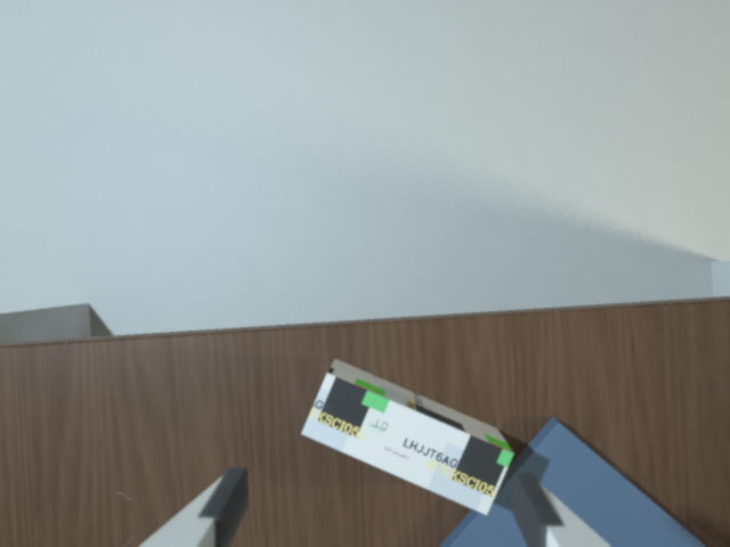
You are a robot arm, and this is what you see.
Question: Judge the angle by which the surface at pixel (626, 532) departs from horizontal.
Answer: 0 deg

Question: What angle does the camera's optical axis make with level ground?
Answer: 88 deg

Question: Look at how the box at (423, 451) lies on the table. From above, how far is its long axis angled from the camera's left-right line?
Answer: 23 deg

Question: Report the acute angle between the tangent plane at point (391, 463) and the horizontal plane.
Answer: 0 deg

